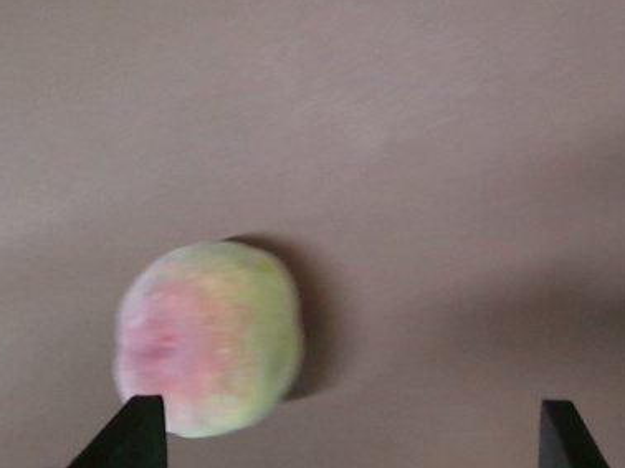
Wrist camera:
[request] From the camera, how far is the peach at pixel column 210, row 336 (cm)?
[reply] Maybe 23.9 centimetres.
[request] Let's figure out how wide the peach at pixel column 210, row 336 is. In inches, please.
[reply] 2.9 inches, roughly.
